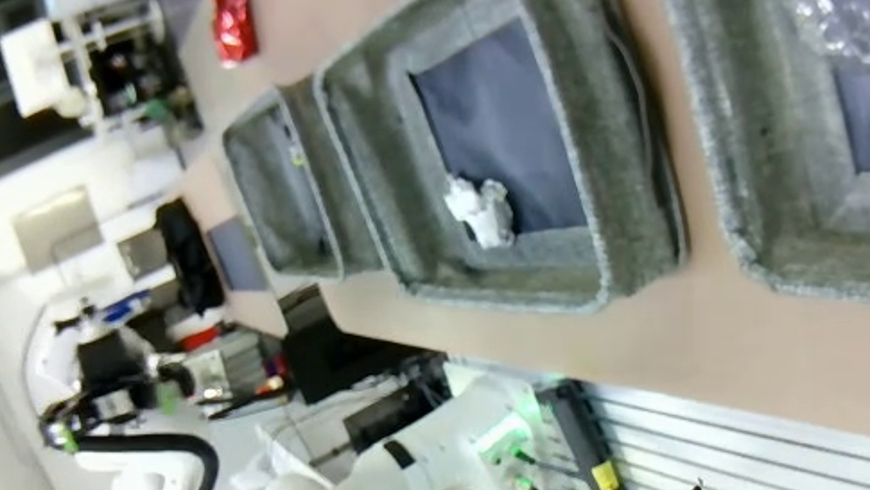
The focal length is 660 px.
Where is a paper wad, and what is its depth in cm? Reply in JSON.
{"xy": [479, 209], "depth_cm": 52.7}
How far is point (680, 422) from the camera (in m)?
0.67
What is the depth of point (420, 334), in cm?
77.1
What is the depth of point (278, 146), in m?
0.85
